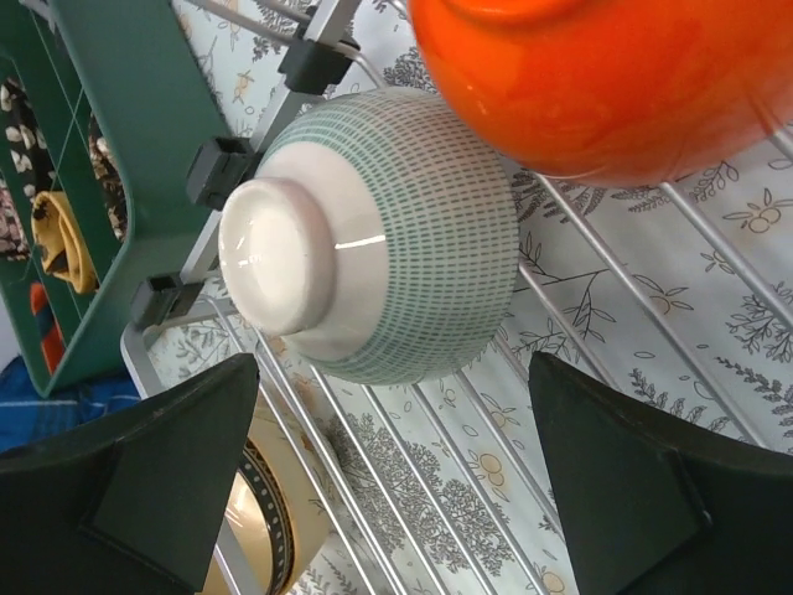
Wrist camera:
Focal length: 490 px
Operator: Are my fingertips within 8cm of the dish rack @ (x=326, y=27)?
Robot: nope
